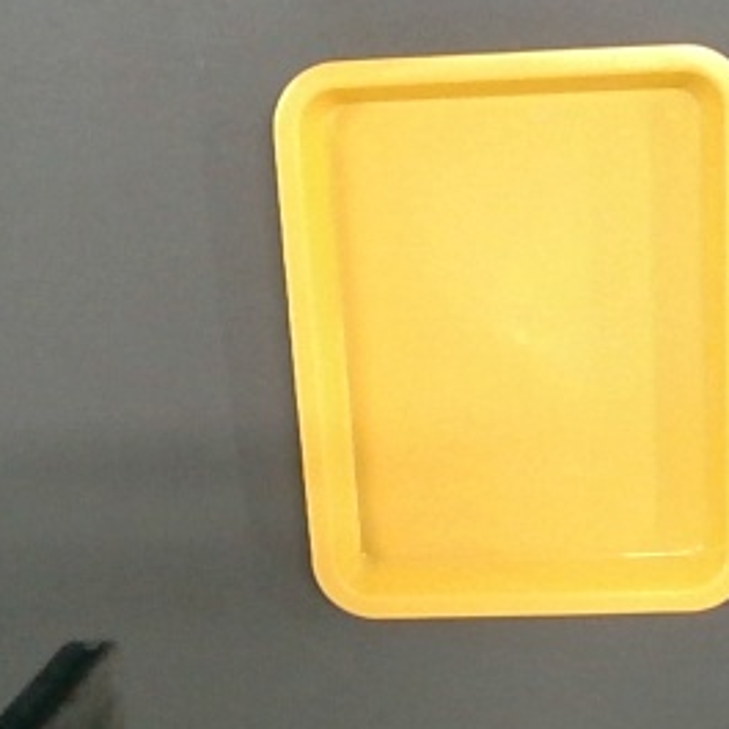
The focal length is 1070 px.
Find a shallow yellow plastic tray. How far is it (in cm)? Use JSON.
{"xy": [515, 229], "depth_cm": 62.9}
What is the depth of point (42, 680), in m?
0.137
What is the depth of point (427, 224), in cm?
63.2
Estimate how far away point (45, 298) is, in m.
0.660
